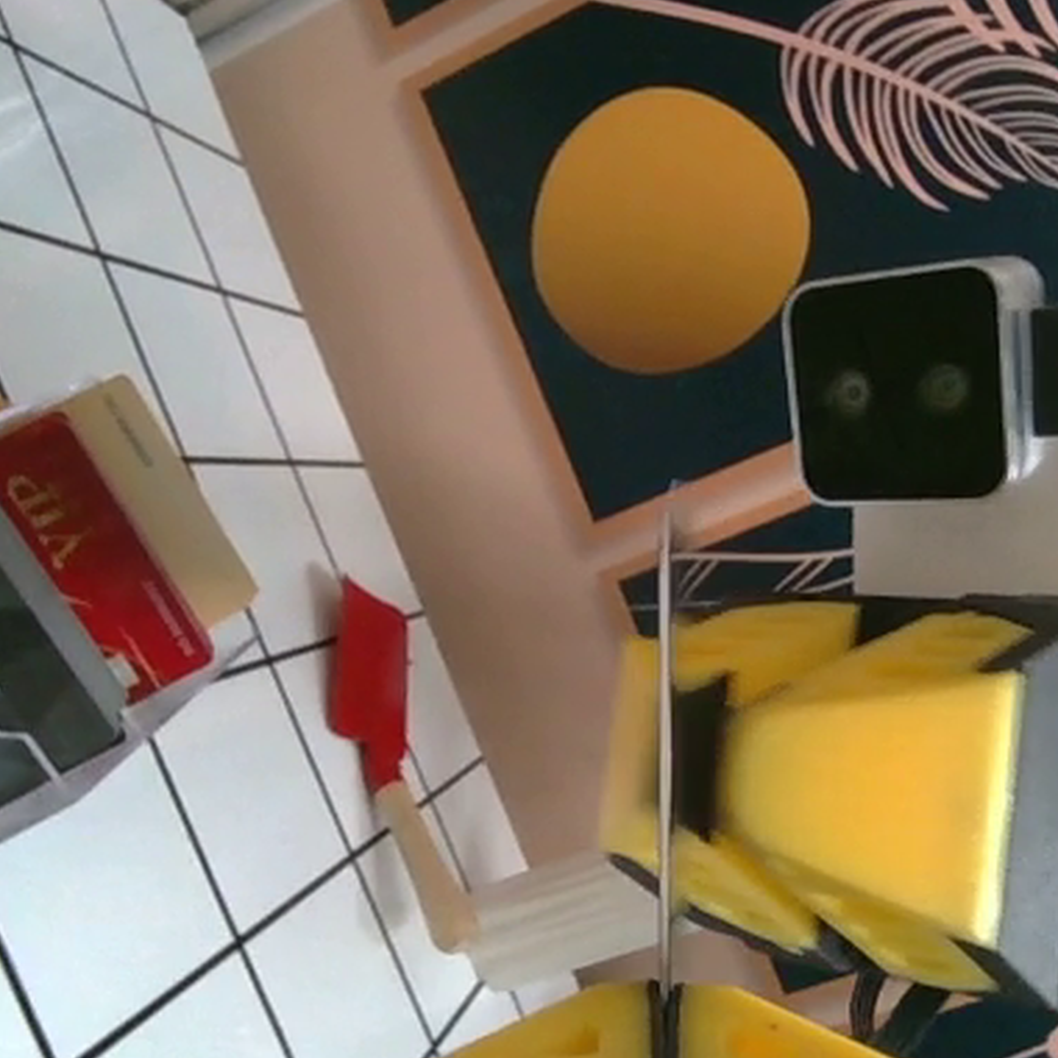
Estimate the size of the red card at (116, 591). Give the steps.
True size: about 8.7 cm
Opposite edges: (12, 429), (175, 681)
Apparent size = sqrt((175 - 12)^2 + (681 - 429)^2) = 300 px
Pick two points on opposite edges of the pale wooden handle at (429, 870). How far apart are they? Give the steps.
True size: about 9.0 cm
Opposite edges: (393, 782), (461, 947)
Apparent size = sqrt((461 - 393)^2 + (947 - 782)^2) = 178 px
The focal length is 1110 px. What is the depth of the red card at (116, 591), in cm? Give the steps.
Distance = focal length * true size / apparent size = 1110 * 8.7 / 300 = 32.2 cm
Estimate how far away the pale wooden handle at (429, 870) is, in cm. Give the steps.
Distance = focal length * true size / apparent size = 1110 * 9.0 / 178 = 56.1 cm
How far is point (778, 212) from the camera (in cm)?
69.6
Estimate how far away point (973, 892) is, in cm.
13.0
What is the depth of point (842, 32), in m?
0.676
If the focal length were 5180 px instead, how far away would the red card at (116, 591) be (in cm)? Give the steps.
Distance = focal length * true size / apparent size = 5180 * 8.7 / 300 = 150.2 cm
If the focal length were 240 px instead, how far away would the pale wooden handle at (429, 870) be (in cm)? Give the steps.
Distance = focal length * true size / apparent size = 240 * 9.0 / 178 = 12.1 cm
